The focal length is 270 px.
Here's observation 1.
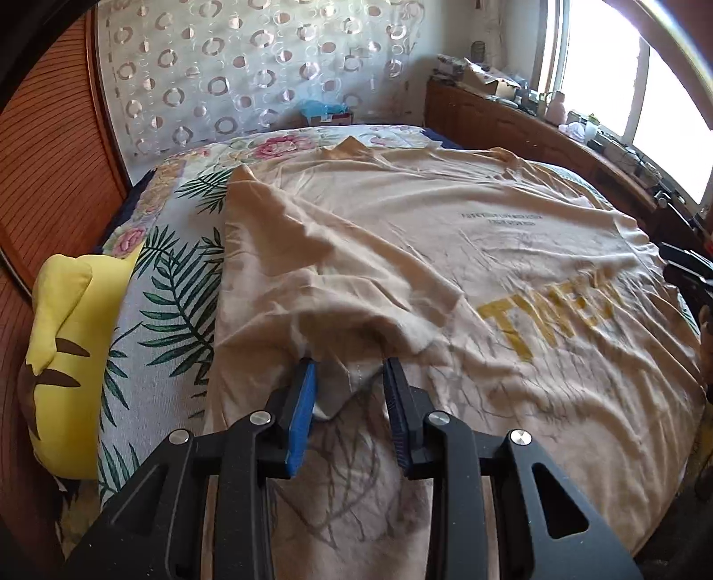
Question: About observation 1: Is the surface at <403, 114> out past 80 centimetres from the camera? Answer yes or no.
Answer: yes

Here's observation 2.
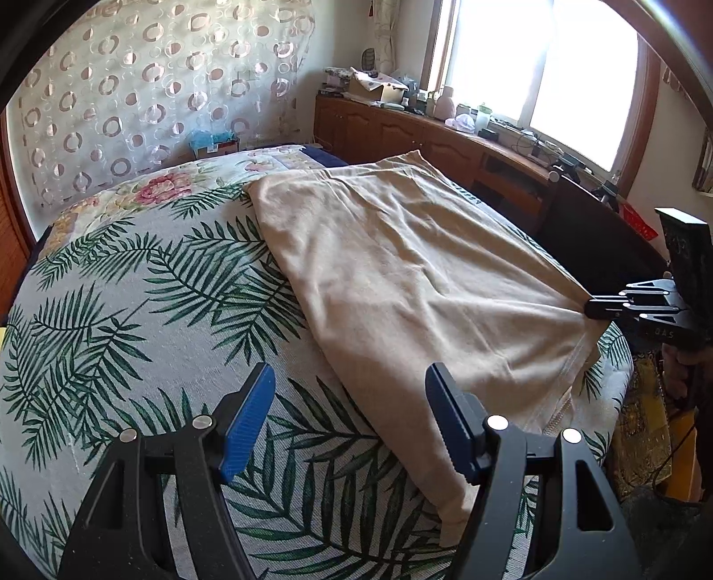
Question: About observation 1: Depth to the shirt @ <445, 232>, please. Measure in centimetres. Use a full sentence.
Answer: In camera coordinates, the shirt @ <445, 232> has a depth of 20.3 centimetres.

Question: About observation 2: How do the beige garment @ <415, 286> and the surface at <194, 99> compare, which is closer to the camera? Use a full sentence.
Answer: Depth-wise, of the beige garment @ <415, 286> and the surface at <194, 99>, the nearer is the beige garment @ <415, 286>.

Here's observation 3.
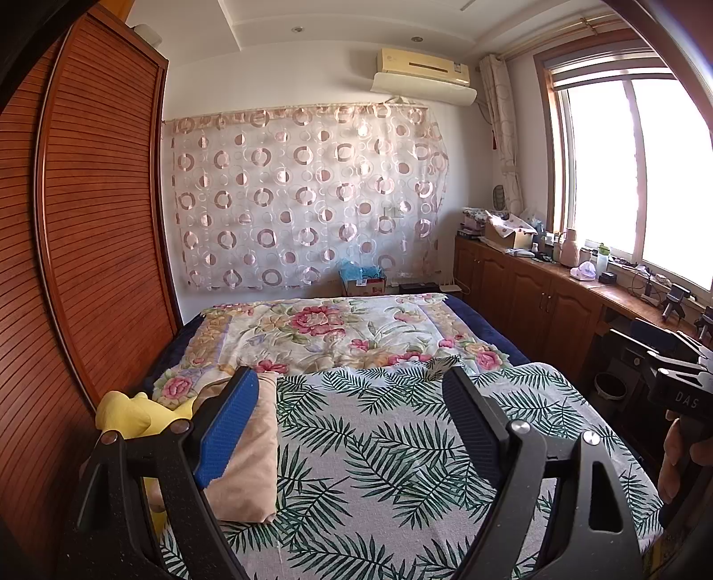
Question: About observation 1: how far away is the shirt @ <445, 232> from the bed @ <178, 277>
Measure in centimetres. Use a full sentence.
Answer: A straight line from the bed @ <178, 277> to the shirt @ <445, 232> would be 20.4 centimetres long.

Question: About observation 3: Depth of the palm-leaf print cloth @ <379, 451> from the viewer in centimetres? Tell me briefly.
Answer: The depth of the palm-leaf print cloth @ <379, 451> is 33.5 centimetres.

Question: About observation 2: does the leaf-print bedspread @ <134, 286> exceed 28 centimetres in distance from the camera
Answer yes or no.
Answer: no

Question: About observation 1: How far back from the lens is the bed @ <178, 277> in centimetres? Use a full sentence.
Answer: Seen from the camera, the bed @ <178, 277> lies at a depth of 17.1 centimetres.

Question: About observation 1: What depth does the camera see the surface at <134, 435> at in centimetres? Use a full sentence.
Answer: Relative to the camera, the surface at <134, 435> sits at a depth of 9.9 centimetres.

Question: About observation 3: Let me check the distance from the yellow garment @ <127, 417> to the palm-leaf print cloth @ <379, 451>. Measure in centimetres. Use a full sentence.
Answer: The yellow garment @ <127, 417> and the palm-leaf print cloth @ <379, 451> sit about 50.2 centimetres from each other.

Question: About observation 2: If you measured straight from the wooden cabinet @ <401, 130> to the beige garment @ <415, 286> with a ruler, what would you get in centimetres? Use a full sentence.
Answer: Measured point to point, the wooden cabinet @ <401, 130> and the beige garment @ <415, 286> are 153.6 centimetres apart.

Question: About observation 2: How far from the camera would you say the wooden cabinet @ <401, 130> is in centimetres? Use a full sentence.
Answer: From the lens, the wooden cabinet @ <401, 130> is about 134.7 centimetres away.

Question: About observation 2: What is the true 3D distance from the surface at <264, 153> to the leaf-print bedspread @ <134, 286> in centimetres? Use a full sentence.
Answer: From the surface at <264, 153> to the leaf-print bedspread @ <134, 286> it is 128.9 centimetres.

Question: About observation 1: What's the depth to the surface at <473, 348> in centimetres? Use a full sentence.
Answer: The photo places the surface at <473, 348> at a depth of 14.1 centimetres.

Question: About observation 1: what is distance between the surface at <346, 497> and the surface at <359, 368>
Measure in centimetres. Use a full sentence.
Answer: Going straight from the surface at <346, 497> to the surface at <359, 368> covers 6.1 centimetres.

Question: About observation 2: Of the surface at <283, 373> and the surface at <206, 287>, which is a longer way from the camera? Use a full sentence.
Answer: Of the surface at <283, 373> and the surface at <206, 287>, the one farther from the camera is the surface at <206, 287>.

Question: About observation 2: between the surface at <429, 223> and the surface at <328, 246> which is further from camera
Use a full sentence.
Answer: Of the surface at <429, 223> and the surface at <328, 246>, the one farther from the camera is the surface at <429, 223>.

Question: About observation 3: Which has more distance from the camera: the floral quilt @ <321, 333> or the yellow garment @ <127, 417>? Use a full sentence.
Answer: Between the yellow garment @ <127, 417> and the floral quilt @ <321, 333>, the more distant from the lens is the floral quilt.

